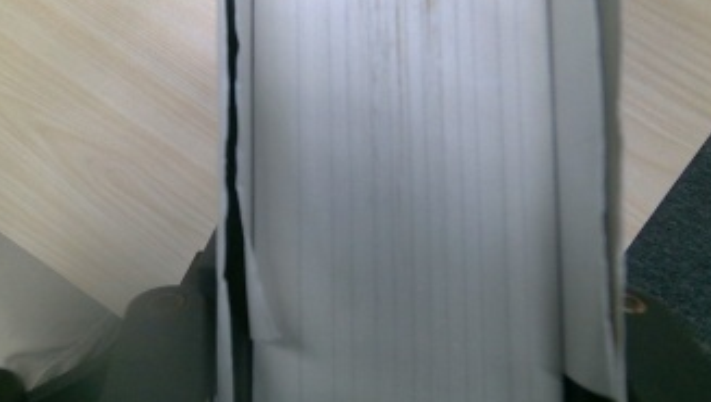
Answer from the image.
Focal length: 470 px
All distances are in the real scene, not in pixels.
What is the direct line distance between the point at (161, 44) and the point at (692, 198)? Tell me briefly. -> Around 102.6 centimeters.
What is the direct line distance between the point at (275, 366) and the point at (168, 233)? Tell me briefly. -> Around 24.3 centimeters.
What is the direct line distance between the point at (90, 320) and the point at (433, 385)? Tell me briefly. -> Around 38.6 centimeters.
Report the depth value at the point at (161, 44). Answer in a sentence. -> The point at (161, 44) sits about 28.0 centimeters away.
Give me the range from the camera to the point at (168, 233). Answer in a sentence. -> Its depth is about 28.8 centimeters.
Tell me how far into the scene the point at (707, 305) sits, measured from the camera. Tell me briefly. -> Roughly 97.0 centimeters from the viewpoint.
